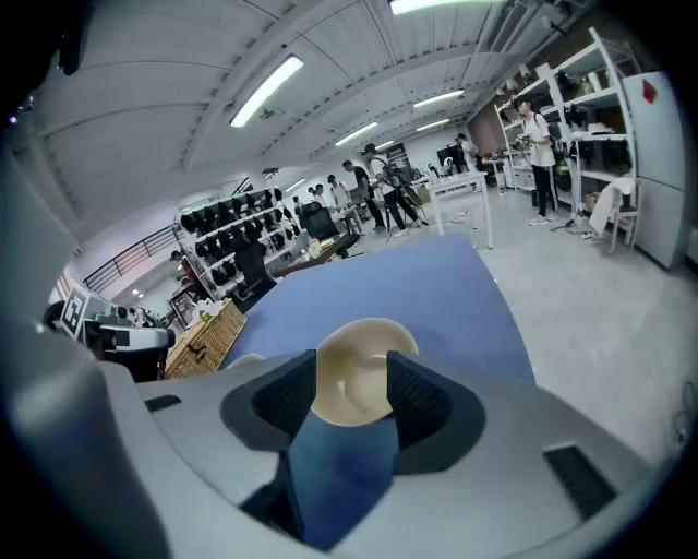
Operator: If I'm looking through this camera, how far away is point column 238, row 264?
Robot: 68.3 inches
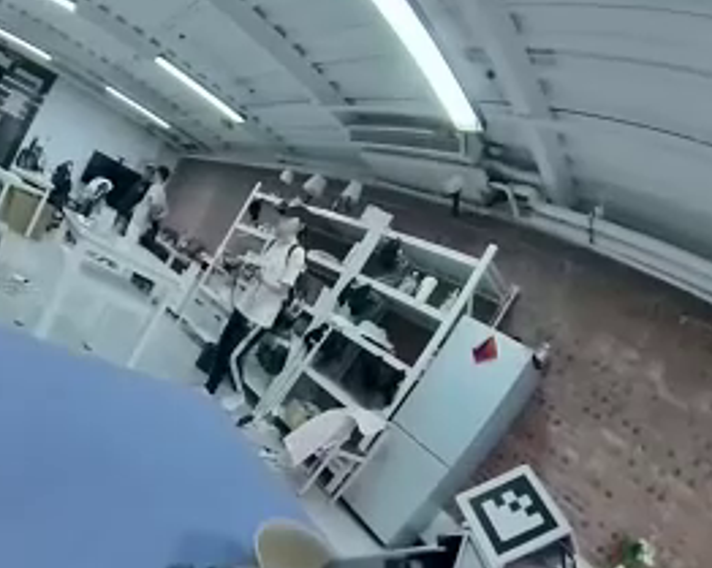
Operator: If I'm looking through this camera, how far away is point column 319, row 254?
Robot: 149.6 inches
